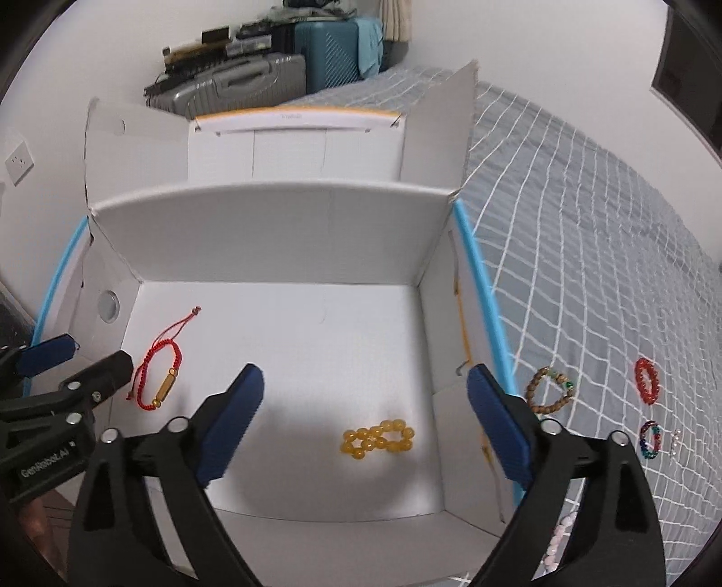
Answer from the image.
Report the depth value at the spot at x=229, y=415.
7.7 centimetres.
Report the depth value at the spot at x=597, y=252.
40.2 centimetres.
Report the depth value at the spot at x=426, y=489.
18.3 centimetres.
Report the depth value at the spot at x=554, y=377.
24.3 centimetres.
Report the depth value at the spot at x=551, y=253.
36.1 centimetres.
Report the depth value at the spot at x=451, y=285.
19.5 centimetres.
